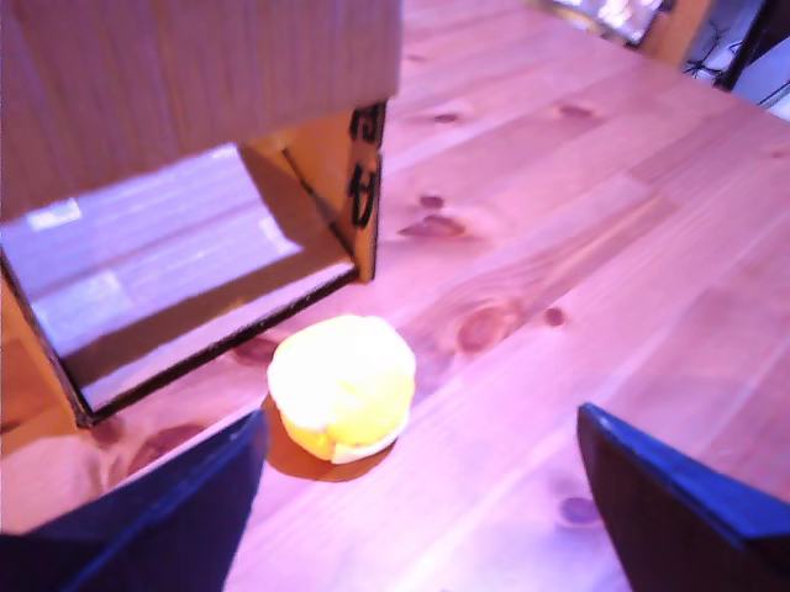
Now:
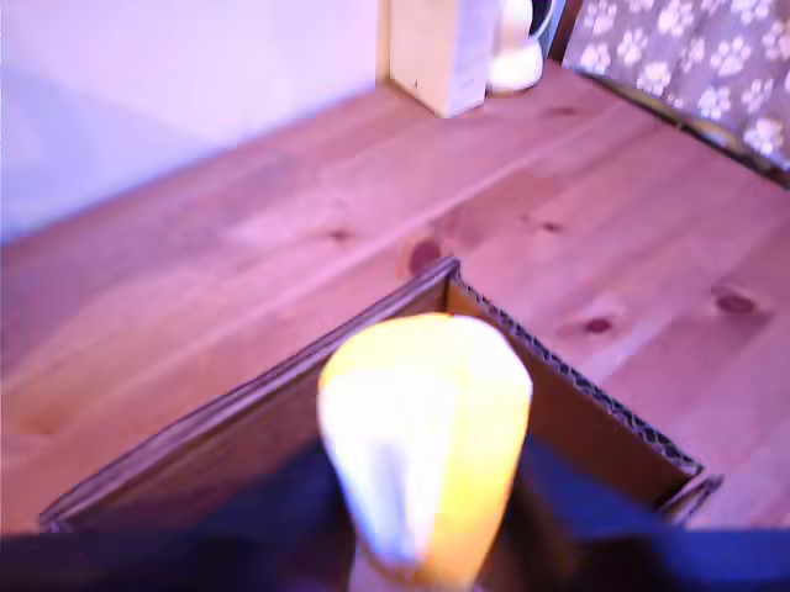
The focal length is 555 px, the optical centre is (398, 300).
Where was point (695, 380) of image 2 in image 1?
[530, 152]
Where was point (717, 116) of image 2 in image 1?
[578, 2]
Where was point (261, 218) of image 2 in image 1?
hidden
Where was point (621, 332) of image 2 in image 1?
[468, 121]
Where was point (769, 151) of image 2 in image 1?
[620, 24]
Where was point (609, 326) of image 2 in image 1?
[457, 117]
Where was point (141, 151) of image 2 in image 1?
out of view
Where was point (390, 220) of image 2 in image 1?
hidden
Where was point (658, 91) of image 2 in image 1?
out of view
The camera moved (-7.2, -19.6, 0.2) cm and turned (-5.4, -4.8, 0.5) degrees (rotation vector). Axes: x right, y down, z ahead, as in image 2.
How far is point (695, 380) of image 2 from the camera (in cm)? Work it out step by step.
Match in image 1: (530, 152)
Lens distortion: small
Corrected for the turn = (530, 152) rotated by (5.4, 4.8, -0.5) degrees = (584, 88)
Parallax in y = 88 − 380 = -292 px
Pixels from centre = 88 − 300 = -212 px
Depth = (focal length × move down − pixels from centre × move ahead) / parallax = (555 × (-19.6) − (-212) × 0.2) / (-292) = (-10878 − (-42.4)) / (-292) = -10835.6 / (-292) = 37.1 cm
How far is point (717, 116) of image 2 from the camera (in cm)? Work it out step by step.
Match in image 1: (578, 2)
Lens distortion: small
Corrected for the turn = (578, 2) rotated by (5.4, 4.8, -0.5) degrees = (640, -83)
Parallax in y = -83 − 116 = -199 px
Pixels from centre = -83 − 300 = -383 px
Depth = (focal length × move down − pixels from centre × move ahead) / parallax = (555 × (-19.6) − (-383) × 0.2) / (-199) = (-10878 − (-76.6)) / (-199) = -10801.4 / (-199) = 54.3 cm
